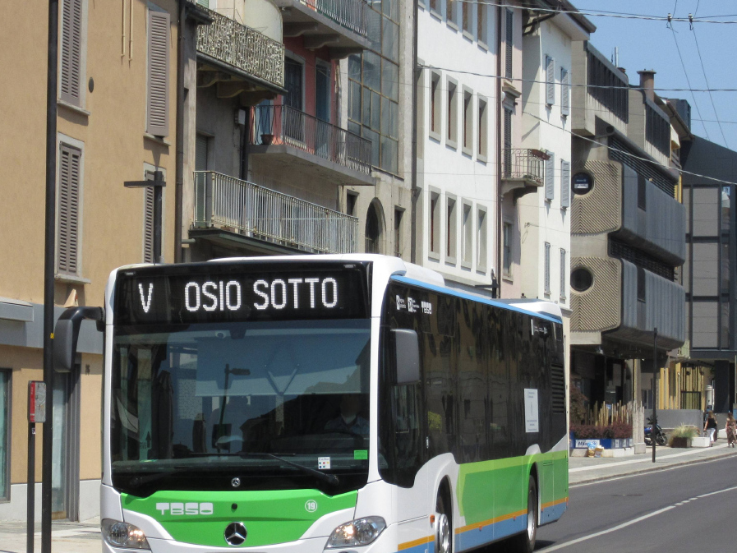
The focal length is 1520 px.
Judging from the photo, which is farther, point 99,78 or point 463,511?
point 99,78

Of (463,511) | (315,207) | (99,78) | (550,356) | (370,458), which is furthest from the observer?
(315,207)

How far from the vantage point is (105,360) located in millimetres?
13839

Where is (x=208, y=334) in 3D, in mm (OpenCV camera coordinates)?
(-1426, 512, 13487)

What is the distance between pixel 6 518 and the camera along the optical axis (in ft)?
74.2

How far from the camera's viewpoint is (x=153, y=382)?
13.5m

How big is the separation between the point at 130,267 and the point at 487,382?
4864 millimetres

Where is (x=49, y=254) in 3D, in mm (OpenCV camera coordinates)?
(-3624, -252, 17196)

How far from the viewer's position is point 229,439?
43.4 ft

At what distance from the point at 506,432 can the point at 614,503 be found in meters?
13.7

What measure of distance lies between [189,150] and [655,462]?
93.7 feet

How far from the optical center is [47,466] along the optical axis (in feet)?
56.2

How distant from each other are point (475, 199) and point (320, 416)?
122 ft

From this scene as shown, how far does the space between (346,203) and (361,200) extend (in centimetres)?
121

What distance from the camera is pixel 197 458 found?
521 inches

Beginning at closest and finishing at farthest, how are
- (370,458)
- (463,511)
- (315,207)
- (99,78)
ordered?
(370,458) < (463,511) < (99,78) < (315,207)

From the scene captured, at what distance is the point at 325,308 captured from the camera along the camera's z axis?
44.1 feet

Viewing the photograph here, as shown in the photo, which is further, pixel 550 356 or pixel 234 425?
pixel 550 356

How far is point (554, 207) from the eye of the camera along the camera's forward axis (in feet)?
193

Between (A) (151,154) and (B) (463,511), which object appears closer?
(B) (463,511)

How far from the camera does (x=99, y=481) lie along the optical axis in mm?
25836

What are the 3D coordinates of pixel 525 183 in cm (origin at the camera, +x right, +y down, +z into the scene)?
(543, -321, 5259)

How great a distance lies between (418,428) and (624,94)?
196ft
